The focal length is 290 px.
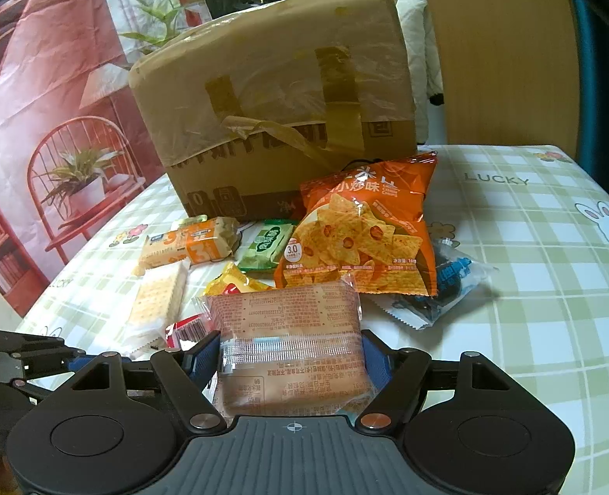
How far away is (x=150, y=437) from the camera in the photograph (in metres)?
0.044

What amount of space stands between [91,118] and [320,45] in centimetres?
94.4

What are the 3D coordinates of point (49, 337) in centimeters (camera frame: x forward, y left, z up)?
(15.9, 20.4, -6.8)

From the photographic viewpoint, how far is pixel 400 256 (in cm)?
17.3

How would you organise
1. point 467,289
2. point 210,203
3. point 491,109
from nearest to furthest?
point 467,289
point 210,203
point 491,109

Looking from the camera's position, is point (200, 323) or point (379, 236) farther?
point (200, 323)

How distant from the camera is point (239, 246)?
313 mm

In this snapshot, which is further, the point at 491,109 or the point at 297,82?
the point at 491,109

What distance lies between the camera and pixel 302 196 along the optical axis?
0.293 metres

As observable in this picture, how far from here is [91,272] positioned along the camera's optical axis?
0.370 meters

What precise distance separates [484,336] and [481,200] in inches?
6.91

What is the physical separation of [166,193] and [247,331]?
0.506 meters

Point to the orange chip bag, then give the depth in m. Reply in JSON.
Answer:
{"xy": [363, 233], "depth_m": 0.188}

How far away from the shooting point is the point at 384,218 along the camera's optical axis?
18.7 centimetres

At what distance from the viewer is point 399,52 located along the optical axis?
0.611 feet

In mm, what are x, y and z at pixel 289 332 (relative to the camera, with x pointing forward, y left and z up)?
(129, 7, -39)

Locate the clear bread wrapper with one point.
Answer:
(288, 346)

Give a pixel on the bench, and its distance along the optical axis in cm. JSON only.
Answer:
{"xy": [538, 245], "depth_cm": 20.4}

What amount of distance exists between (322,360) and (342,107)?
20.2 cm

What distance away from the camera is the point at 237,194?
322 millimetres
